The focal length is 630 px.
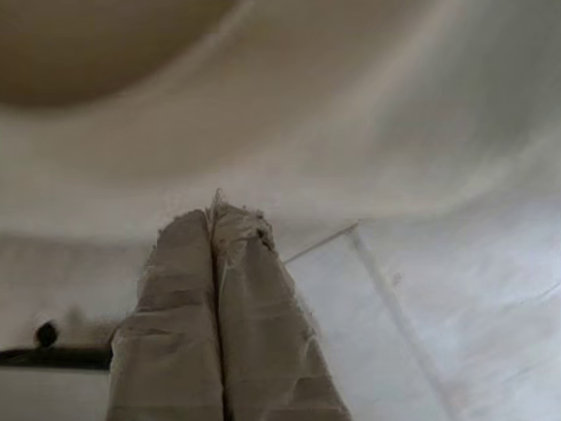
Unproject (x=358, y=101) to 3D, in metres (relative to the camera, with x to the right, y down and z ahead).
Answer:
(0.021, -0.031, 0.193)

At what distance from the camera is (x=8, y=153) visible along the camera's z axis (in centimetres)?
22.9

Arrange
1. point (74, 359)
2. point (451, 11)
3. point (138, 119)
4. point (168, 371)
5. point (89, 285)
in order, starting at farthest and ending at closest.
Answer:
point (89, 285), point (74, 359), point (138, 119), point (451, 11), point (168, 371)

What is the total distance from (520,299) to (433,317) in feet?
0.26

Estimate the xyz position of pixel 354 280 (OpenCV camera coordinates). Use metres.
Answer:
(0.074, 0.074, 0.675)

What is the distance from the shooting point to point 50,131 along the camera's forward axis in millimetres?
222

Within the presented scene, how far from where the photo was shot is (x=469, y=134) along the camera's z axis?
0.20 m

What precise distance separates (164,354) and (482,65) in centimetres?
13.8

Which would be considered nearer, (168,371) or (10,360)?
(168,371)

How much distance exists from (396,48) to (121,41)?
0.304ft

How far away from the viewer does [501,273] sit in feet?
2.08

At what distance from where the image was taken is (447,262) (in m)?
0.65

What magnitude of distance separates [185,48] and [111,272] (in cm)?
60.5

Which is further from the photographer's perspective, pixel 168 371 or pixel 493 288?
pixel 493 288

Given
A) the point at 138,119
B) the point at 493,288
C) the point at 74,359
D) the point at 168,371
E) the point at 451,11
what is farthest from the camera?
the point at 493,288

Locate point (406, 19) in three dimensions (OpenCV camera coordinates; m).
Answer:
(0.033, -0.051, 0.185)

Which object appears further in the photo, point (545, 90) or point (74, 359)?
point (74, 359)

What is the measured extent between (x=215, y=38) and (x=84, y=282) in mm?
643

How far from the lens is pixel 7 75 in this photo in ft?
0.73

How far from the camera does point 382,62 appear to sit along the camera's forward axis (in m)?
0.19

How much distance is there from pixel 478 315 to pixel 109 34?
516 mm

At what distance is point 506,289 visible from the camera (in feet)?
2.07

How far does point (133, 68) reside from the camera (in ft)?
0.70
